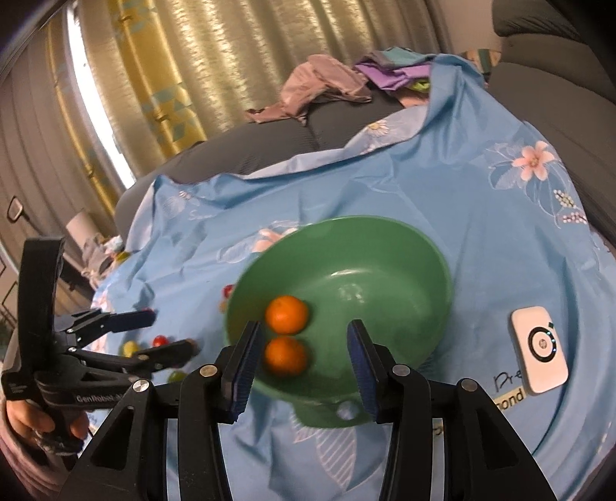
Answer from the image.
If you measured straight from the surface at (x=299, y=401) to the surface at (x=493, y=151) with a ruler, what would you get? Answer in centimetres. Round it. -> I get 61 cm.
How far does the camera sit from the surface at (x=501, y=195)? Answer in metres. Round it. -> I'd say 0.33 m.
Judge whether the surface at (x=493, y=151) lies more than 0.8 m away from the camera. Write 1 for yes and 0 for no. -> 0
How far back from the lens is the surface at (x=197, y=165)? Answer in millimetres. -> 596 mm.
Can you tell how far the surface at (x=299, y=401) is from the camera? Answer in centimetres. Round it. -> About 12 cm.
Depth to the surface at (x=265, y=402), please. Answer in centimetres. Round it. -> Its depth is about 20 cm.
